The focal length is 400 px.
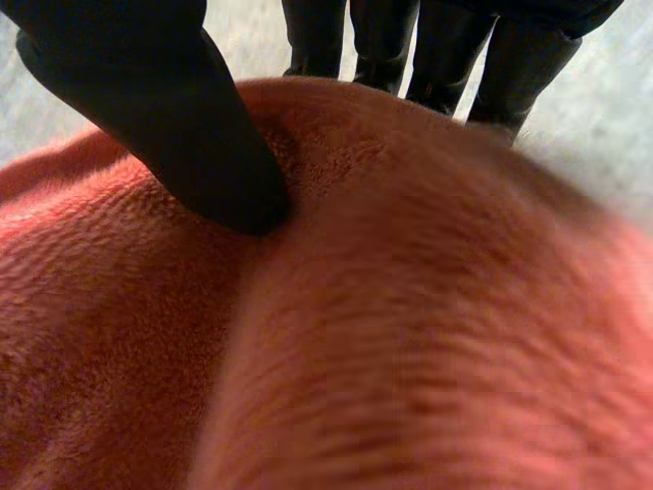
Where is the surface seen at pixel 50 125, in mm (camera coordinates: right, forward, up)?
(-489, 714, 209)

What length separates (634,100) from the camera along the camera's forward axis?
53.0cm

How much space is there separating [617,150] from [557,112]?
0.091m

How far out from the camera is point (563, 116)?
54.8 centimetres

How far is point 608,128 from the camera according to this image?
53.4 centimetres

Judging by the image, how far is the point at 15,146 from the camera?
0.725m

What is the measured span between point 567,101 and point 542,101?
3.3cm

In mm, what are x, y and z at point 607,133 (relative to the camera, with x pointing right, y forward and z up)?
(382, 534, 146)

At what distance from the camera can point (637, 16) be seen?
0.535 meters

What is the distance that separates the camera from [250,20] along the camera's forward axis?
65.3 cm

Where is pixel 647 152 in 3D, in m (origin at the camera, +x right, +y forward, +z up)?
(0.426, 0.522, 0.117)

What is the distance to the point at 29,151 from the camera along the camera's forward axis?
2.355 feet

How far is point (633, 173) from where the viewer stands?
52.4 cm

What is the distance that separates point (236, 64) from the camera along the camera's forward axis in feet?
2.140
